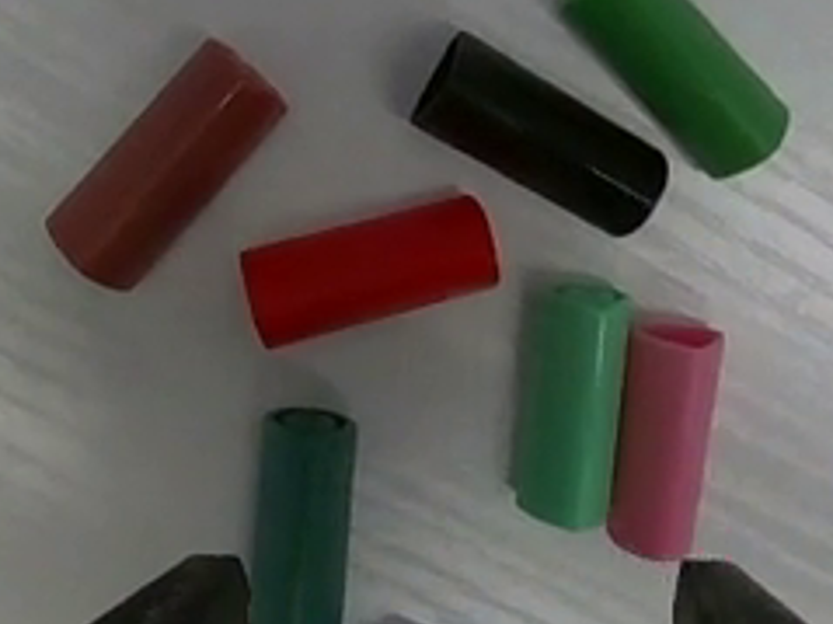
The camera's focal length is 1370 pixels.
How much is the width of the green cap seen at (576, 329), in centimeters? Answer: 1.3 cm
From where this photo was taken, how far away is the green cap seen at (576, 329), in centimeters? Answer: 17.1 cm
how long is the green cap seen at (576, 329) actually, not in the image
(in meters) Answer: 0.032 m
